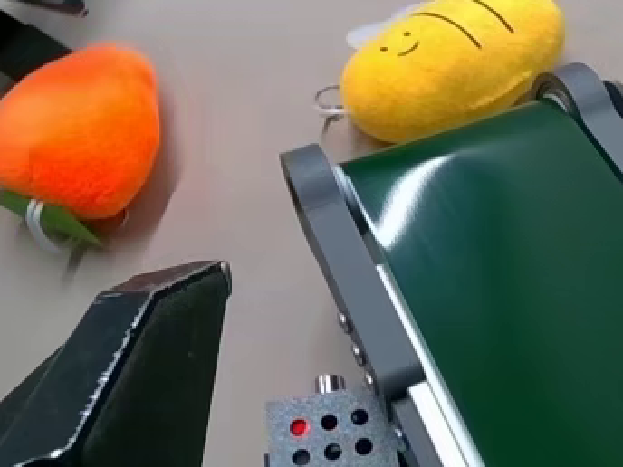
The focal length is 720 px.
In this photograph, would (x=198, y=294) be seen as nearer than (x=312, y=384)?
Yes

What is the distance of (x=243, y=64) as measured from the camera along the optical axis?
35.7 centimetres

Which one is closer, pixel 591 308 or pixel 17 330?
pixel 591 308

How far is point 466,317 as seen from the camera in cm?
20.0

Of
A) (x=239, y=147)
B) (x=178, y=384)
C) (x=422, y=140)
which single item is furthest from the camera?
(x=239, y=147)

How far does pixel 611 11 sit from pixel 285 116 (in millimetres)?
178

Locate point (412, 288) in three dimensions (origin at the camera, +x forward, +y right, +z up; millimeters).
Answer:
(207, 30, -16)

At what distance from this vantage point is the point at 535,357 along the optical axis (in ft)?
0.625

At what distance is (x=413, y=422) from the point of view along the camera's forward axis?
0.606 ft

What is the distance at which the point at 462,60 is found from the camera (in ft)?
0.939

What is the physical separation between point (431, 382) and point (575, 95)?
115mm

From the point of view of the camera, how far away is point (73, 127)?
290 millimetres

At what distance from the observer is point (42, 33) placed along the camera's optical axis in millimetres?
361

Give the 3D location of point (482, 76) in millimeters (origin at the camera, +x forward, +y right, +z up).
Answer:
(288, 70, 64)

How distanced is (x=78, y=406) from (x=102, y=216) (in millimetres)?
241

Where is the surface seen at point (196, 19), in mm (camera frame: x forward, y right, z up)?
(381, -58, 111)

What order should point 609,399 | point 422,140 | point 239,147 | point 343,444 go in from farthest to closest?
point 239,147 > point 422,140 > point 343,444 > point 609,399

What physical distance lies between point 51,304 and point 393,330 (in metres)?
0.158

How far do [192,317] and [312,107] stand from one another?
260 millimetres

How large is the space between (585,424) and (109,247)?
0.204m

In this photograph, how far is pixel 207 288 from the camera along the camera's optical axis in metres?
0.090

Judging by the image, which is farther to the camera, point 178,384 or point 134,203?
point 134,203

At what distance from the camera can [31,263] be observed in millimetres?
306
